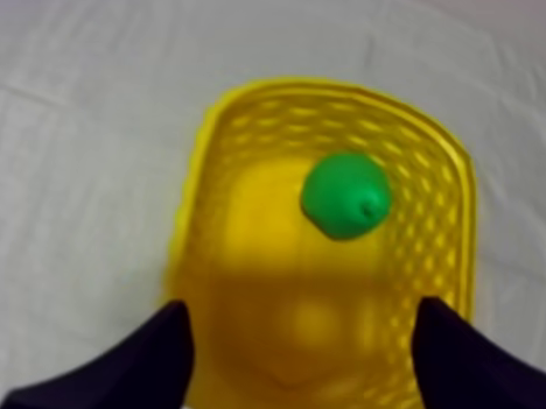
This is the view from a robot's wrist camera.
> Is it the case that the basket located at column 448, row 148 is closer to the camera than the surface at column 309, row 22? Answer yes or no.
Yes.
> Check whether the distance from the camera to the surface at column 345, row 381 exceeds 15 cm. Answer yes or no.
Yes.
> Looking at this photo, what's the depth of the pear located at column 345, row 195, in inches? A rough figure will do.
Roughly 12 in.
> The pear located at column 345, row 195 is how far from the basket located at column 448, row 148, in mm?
Roughly 74 mm.
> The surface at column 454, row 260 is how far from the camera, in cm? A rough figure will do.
Roughly 27 cm.
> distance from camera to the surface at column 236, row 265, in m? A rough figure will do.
Roughly 0.32 m.
